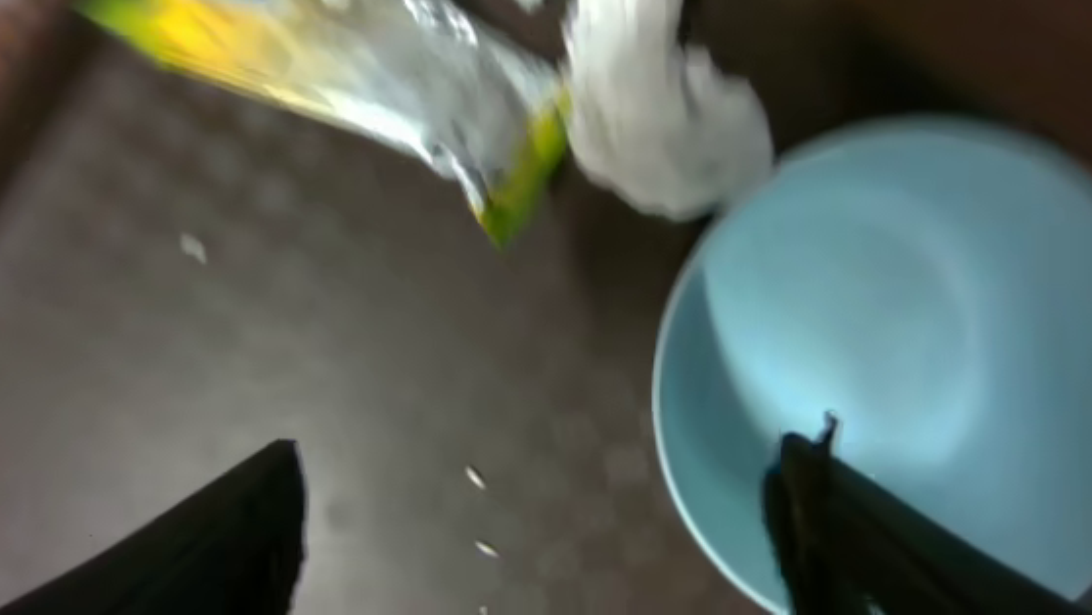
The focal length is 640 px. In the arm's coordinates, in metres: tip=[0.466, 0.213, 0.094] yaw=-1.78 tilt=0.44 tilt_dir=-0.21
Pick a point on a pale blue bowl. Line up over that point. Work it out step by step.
Pale blue bowl: at (922, 302)
Going straight down, the gripper lands at: (526, 378)
Offset right in the picture ≈ 0.118 m
Offset up in the picture ≈ 0.024 m
Picture right, in the arm's axes = (cos(yaw), sin(yaw)) = (cos(-1.78), sin(-1.78)) = (-0.208, -0.978)
Picture up, in the arm's axes = (-sin(yaw), cos(yaw)) = (0.978, -0.208)
Move = offset right · picture right + offset up · picture up = 0.118 · (-0.208, -0.978) + 0.024 · (0.978, -0.208) = (-0.001, -0.120) m
Target = tip + move = (0.466, 0.213) + (-0.001, -0.120) = (0.465, 0.093) m
Distance to move = √((-0.001)² + (-0.120)²) = 0.120 m
Already lined up (within 0.02 m)? 0.120 ≥ 0.02, so no
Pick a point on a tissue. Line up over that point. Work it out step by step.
Tissue: at (638, 77)
Going straight down, the gripper lands at: (526, 378)
Offset right in the picture ≈ 0.029 m
Offset up in the picture ≈ 0.084 m
Picture right, in the arm's axes = (cos(yaw), sin(yaw)) = (cos(-1.78), sin(-1.78)) = (-0.208, -0.978)
Picture up, in the arm's axes = (-sin(yaw), cos(yaw)) = (0.978, -0.208)
Move = offset right · picture right + offset up · picture up = 0.029 · (-0.208, -0.978) + 0.084 · (0.978, -0.208) = (0.076, -0.046) m
Target = tip + move = (0.466, 0.213) + (0.076, -0.046) = (0.542, 0.167) m
Distance to move = √(0.076² + (-0.046)²) = 0.089 m
Already lined up (within 0.02 m)? 0.089 ≥ 0.02, so no
